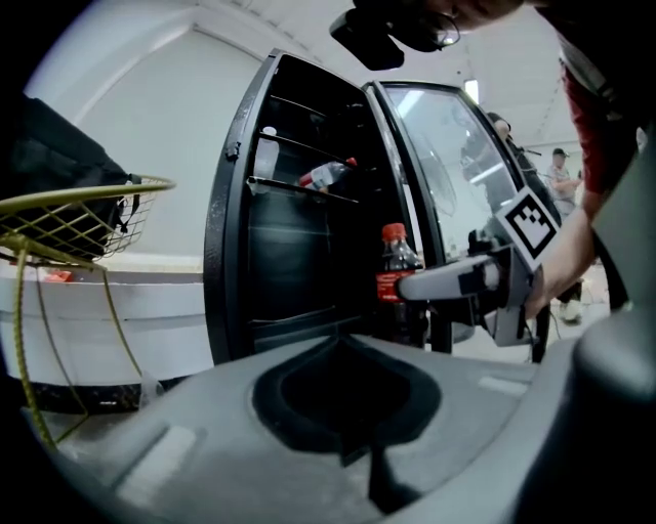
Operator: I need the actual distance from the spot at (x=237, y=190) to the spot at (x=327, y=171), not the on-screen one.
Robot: 36.3 centimetres
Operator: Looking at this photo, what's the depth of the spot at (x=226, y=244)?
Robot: 13.7 centimetres
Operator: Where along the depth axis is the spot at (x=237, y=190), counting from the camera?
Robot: 15.0 centimetres
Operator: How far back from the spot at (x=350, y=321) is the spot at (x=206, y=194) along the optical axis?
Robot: 20.1 centimetres
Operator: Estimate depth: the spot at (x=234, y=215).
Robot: 14.5 centimetres
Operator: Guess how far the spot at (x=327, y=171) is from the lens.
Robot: 44.2 centimetres
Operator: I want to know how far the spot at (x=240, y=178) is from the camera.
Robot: 15.3 centimetres
